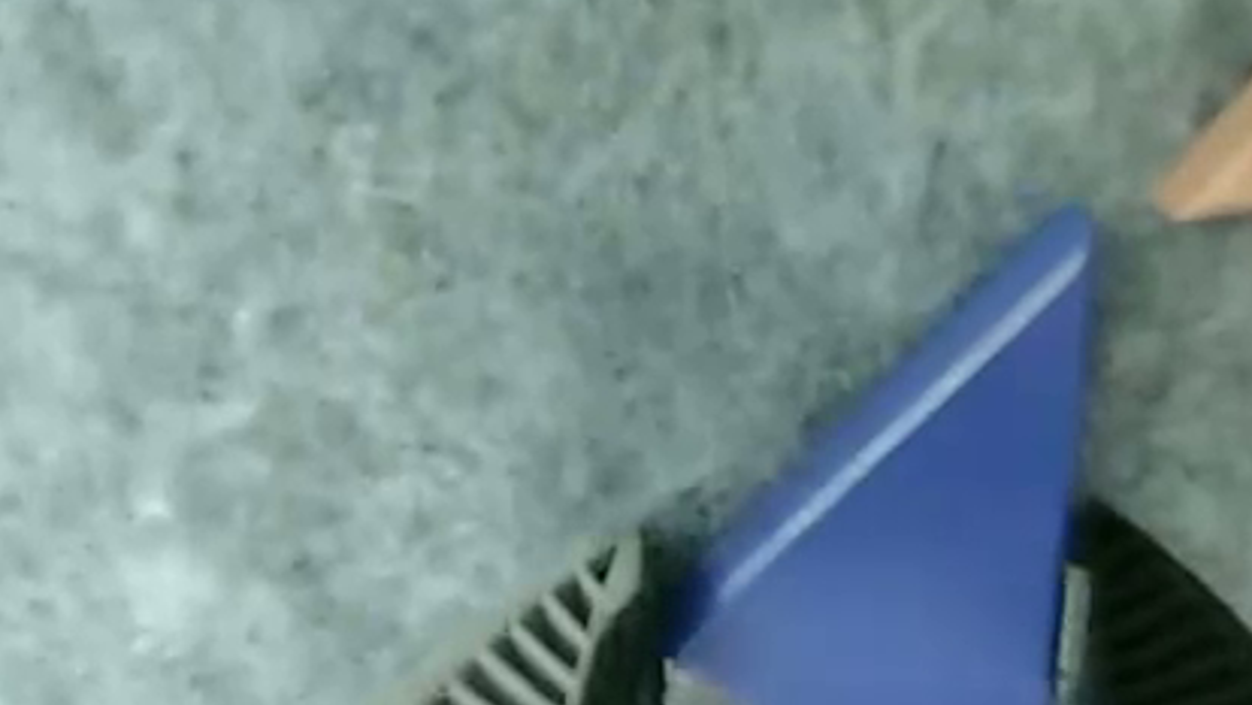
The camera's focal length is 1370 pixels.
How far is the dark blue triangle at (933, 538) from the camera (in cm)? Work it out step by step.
True size ≈ 2.8 cm
Edges: (729, 519), (1072, 552)
Size in the image = √((1072 - 729)² + (552 - 519)²) = 345 px
Distance = focal length × true size / size in the image = 1370 × 2.8 / 345 = 11.1 cm
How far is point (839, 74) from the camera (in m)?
0.099
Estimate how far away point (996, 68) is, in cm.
9.8
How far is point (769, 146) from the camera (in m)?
0.102
